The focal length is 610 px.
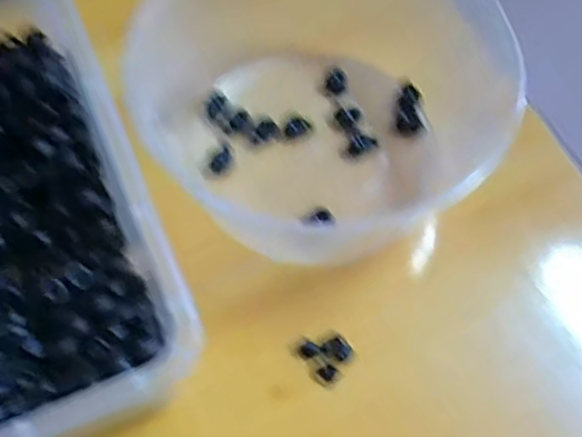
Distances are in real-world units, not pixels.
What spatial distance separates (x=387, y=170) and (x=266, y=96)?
0.342 feet

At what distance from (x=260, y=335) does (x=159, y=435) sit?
0.08 meters

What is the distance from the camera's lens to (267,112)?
0.45 metres

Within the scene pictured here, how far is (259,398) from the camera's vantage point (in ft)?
1.23

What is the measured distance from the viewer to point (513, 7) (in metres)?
1.73

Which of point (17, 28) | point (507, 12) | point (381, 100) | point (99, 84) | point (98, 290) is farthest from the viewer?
point (507, 12)

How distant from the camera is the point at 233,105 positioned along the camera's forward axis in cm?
45.5

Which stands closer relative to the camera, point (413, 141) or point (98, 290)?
point (98, 290)

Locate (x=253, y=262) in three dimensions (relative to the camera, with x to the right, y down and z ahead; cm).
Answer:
(-2.5, 2.8, 39.7)

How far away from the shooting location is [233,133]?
0.45 meters

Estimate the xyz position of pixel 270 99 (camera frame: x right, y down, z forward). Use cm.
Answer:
(-1.5, -8.8, 45.4)

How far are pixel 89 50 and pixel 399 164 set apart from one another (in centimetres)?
23.3

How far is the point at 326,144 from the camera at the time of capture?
44.4 cm

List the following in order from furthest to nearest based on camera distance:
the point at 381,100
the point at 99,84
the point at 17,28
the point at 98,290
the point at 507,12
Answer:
the point at 507,12, the point at 381,100, the point at 17,28, the point at 98,290, the point at 99,84

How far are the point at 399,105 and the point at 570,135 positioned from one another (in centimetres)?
173.6

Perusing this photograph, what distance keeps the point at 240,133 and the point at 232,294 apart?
124 mm

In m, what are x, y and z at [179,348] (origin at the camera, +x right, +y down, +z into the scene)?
(-0.045, 0.052, 0.245)

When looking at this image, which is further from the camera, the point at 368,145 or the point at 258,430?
the point at 368,145

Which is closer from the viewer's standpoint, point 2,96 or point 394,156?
point 2,96

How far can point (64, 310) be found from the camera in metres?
0.36

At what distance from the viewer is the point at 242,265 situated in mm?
393

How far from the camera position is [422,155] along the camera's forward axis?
0.45m

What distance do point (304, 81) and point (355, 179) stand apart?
3.38 inches
